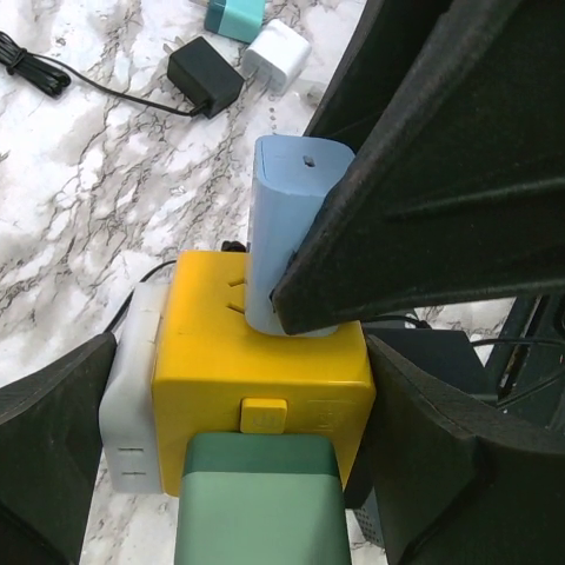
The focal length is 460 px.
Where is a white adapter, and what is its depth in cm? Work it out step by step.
Location: (274, 58)
Edge pixels: (260, 79), (294, 32)
Span in pixels = sqrt((294 - 260)**2 + (79 - 32)**2) = 58 px
Actual span ~ 4.5 cm
Depth = focal length * actual span / span in pixels = 460 * 4.5 / 58 = 35.7 cm
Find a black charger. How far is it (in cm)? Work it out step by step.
Location: (199, 71)
Edge pixels: (176, 49), (231, 104)
Span in pixels = sqrt((231 - 176)**2 + (104 - 49)**2) = 78 px
Actual span ~ 5.5 cm
Depth = focal length * actual span / span in pixels = 460 * 5.5 / 78 = 32.4 cm
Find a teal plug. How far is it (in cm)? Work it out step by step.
Location: (231, 18)
Edge pixels: (205, 21), (261, 21)
Span in pixels = 261 - 205 = 56 px
Actual span ~ 4.7 cm
Depth = focal length * actual span / span in pixels = 460 * 4.7 / 56 = 38.6 cm
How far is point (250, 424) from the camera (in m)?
0.120
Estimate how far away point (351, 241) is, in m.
0.099
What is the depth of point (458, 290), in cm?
10.2
